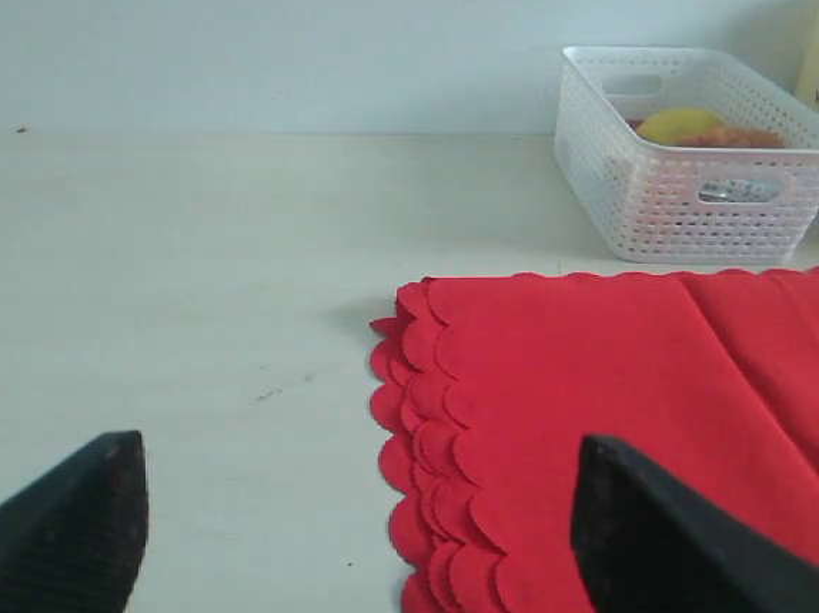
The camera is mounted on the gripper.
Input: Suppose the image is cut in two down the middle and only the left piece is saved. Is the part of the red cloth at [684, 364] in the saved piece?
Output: no
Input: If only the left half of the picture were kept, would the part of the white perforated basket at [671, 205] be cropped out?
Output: yes
